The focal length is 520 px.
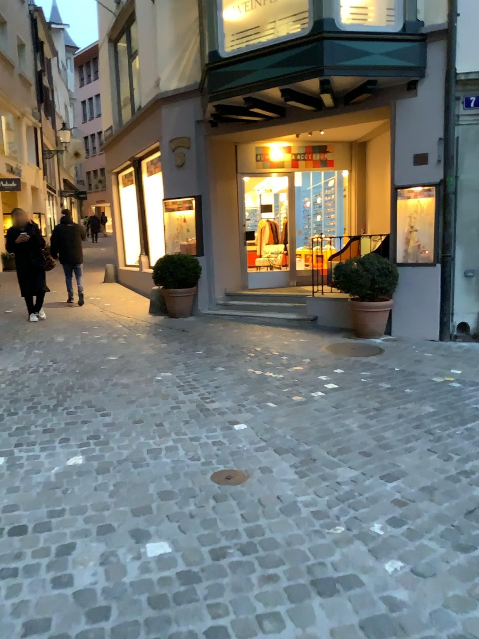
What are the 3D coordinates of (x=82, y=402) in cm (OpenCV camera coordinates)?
(-124, 71, 416)

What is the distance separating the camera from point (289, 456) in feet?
10.3

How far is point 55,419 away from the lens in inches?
148

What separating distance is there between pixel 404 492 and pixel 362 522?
40 centimetres

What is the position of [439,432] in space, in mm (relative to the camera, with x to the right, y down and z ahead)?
(1343, 798, 3504)

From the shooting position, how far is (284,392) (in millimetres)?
4422

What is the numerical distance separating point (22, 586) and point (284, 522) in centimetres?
112

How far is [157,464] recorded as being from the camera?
3.03 meters

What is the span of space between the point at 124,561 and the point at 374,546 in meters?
1.04

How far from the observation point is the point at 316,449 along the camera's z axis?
3.25m

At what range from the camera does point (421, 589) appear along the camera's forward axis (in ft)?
6.36

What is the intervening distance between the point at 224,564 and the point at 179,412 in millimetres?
1895

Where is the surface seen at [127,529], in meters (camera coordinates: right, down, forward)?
(-0.50, 0.97, 2.35)

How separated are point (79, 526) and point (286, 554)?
94cm

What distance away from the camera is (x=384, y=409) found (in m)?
3.97

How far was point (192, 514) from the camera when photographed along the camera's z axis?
2.49 meters

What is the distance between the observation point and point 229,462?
307cm
